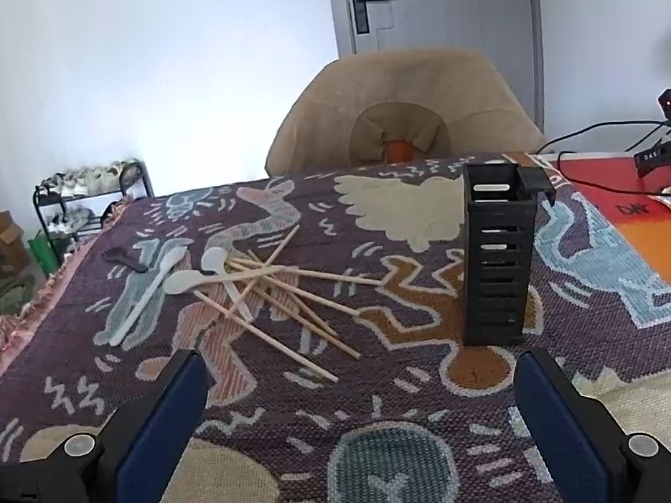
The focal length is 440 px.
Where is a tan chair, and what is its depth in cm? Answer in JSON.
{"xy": [404, 108], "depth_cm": 86.0}
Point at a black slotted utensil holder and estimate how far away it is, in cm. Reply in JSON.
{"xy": [497, 255], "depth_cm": 28.8}
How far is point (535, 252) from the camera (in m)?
0.428
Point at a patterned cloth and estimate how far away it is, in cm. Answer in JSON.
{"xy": [390, 460], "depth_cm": 24.9}
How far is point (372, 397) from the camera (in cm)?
29.7
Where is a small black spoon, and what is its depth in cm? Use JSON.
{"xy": [124, 259], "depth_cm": 52.3}
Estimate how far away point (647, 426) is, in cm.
22.6
